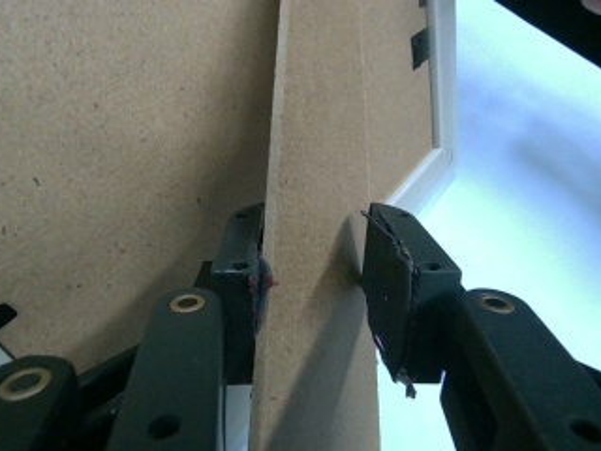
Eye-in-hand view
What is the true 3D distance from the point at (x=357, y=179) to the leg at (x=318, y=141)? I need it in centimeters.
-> 2.0 cm.
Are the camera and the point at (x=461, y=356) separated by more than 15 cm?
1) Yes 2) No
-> 2
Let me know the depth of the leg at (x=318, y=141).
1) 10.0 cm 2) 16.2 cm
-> 1
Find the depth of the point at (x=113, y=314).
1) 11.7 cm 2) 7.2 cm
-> 1
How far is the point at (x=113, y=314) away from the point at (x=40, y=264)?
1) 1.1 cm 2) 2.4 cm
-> 2
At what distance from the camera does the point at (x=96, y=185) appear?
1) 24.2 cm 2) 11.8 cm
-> 2
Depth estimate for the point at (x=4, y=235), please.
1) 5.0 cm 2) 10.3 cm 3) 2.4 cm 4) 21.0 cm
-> 2
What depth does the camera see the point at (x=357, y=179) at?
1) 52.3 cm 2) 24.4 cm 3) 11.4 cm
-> 3
